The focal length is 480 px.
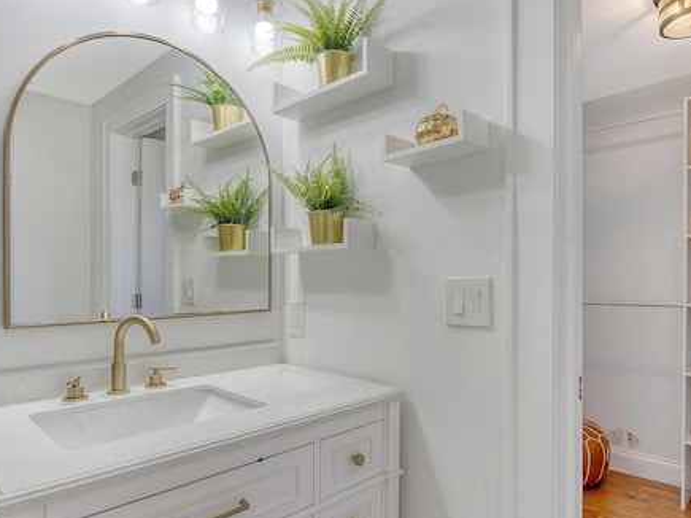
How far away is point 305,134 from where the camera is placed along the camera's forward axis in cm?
172

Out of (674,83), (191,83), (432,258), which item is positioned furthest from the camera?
(674,83)

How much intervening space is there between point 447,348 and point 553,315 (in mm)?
306

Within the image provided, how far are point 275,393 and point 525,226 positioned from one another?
774mm

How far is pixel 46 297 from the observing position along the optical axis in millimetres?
1257

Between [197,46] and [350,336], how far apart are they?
1059mm

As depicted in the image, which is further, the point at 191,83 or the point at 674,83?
the point at 674,83

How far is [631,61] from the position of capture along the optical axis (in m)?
2.45

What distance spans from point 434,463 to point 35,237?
47.4 inches

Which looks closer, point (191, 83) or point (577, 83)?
point (577, 83)

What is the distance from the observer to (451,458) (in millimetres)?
1244

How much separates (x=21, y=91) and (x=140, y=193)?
0.36 meters

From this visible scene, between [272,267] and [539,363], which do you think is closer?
[539,363]

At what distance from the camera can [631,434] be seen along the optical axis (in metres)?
2.74

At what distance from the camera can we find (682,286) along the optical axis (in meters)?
2.54

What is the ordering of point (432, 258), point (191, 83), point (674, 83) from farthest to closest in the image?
point (674, 83) → point (191, 83) → point (432, 258)

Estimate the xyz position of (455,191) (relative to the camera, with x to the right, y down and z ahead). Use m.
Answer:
(0.29, -0.18, 1.27)

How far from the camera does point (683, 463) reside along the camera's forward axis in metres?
2.35

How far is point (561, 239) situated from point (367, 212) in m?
0.60

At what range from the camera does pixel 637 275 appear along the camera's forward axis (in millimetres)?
2732

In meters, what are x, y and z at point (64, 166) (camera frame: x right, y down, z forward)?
(-0.74, -0.24, 1.30)

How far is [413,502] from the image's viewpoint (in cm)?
133

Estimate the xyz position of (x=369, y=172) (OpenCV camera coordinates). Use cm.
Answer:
(8, -27, 150)
